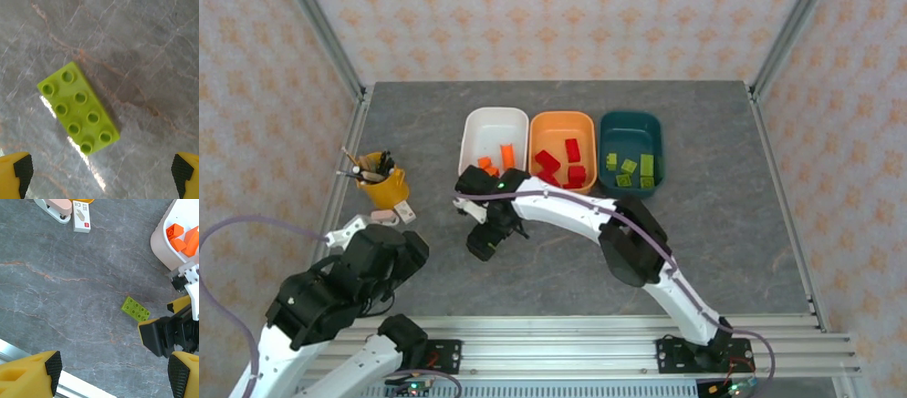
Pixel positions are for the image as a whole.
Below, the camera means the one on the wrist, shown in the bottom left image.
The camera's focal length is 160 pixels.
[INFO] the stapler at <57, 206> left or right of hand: left
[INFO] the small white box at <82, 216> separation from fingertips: 0.294 meters
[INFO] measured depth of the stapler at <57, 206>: 0.271 meters
